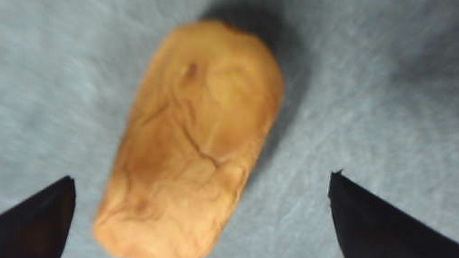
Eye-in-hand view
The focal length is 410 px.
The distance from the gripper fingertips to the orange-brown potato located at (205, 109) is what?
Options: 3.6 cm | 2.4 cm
2.4 cm

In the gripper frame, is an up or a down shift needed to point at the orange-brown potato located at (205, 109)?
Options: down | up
up

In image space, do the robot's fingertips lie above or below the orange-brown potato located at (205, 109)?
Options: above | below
below

